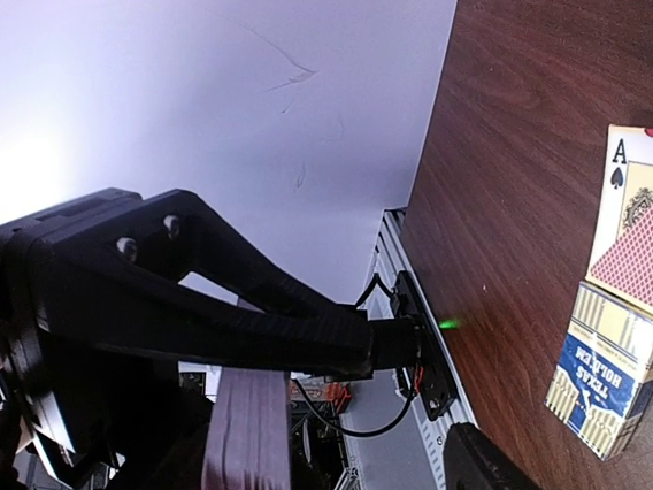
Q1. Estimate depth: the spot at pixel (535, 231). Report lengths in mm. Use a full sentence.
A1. Measured from the camera, the spot at pixel (535, 231) is 269mm away.

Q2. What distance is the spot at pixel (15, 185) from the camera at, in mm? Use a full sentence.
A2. The distance from the camera to the spot at pixel (15, 185) is 497mm.

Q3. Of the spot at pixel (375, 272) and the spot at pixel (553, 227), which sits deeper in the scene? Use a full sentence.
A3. Ranking the spot at pixel (375, 272) and the spot at pixel (553, 227) by depth, the farther comes out as the spot at pixel (375, 272).

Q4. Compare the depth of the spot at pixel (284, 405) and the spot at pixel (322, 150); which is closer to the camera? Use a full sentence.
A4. Of the spot at pixel (322, 150) and the spot at pixel (284, 405), the one nearer the lens is the spot at pixel (284, 405).

